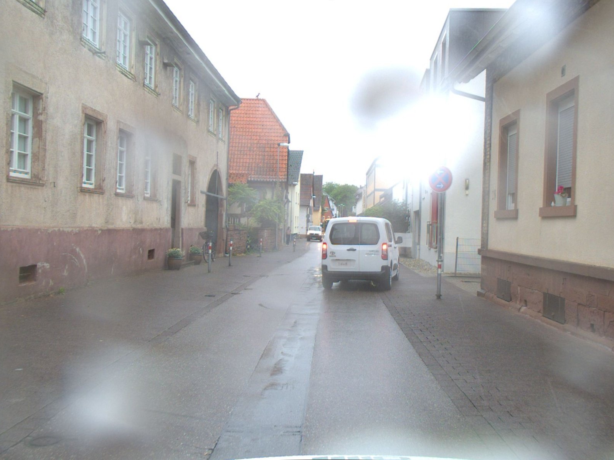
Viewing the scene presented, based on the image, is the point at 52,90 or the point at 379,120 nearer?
the point at 52,90

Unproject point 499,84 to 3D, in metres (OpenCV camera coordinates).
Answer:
(4.31, -3.11, 13.75)

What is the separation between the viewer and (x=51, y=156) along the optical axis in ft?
38.2

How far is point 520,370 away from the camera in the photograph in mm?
6844

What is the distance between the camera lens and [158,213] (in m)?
18.5

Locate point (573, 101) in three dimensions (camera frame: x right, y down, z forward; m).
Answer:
(4.36, -2.00, 9.96)

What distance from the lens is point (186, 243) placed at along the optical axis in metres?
21.8

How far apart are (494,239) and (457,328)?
177 inches

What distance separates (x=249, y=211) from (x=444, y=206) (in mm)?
18868

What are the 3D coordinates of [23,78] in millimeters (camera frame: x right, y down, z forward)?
(-4776, -2436, 10597)

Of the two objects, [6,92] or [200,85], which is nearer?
[6,92]

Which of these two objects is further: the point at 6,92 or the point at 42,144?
the point at 42,144

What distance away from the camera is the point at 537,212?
11149mm

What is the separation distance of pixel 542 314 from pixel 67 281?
8.94 meters

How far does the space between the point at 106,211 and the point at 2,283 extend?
447 centimetres

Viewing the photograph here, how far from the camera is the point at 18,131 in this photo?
10.9 m

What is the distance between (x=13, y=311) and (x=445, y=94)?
17705 millimetres

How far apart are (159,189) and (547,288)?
38.9ft

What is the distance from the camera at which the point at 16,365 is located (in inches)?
252

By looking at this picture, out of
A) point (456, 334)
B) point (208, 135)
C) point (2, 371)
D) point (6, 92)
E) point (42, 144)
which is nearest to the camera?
point (2, 371)

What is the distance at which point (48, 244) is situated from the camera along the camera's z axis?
11502 millimetres

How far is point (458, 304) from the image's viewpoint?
12776 mm

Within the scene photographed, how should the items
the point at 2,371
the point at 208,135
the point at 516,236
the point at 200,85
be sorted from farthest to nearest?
1. the point at 208,135
2. the point at 200,85
3. the point at 516,236
4. the point at 2,371
